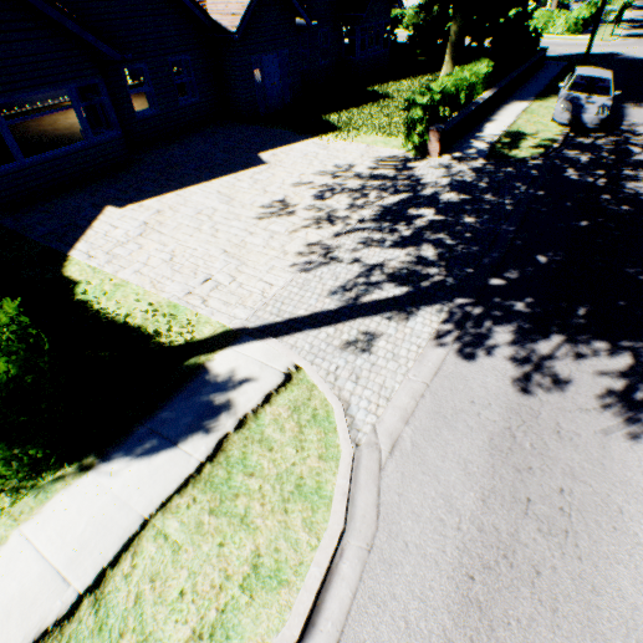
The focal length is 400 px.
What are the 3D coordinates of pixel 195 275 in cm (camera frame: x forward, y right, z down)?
(864, -265, -100)

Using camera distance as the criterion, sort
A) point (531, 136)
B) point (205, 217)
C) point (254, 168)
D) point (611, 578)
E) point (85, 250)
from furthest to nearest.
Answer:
point (531, 136), point (254, 168), point (205, 217), point (85, 250), point (611, 578)

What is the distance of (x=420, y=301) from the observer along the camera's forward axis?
24.6 feet

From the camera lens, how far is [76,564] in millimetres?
4485

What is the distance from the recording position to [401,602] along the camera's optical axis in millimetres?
4049

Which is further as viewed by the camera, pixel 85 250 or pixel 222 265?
pixel 85 250

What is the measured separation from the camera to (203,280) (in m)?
8.49

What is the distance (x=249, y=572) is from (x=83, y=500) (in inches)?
88.9

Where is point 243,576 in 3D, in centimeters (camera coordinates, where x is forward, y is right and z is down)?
(426, -80, 264)

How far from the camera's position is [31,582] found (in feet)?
14.4

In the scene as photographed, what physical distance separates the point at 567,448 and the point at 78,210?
41.3 ft

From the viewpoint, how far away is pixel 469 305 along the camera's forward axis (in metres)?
7.36

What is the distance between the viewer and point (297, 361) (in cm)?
646

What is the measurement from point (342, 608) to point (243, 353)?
383cm

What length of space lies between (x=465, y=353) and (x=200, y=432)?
424cm

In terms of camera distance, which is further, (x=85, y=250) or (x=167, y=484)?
(x=85, y=250)

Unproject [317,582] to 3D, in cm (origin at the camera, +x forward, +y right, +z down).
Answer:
(416, -3, 267)

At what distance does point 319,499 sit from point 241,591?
3.86ft

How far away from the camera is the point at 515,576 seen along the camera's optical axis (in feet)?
13.5

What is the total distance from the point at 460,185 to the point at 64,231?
10700 millimetres

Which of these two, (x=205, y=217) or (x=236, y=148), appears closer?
(x=205, y=217)

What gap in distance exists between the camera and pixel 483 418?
5.53 metres

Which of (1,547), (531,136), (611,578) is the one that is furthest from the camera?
(531,136)
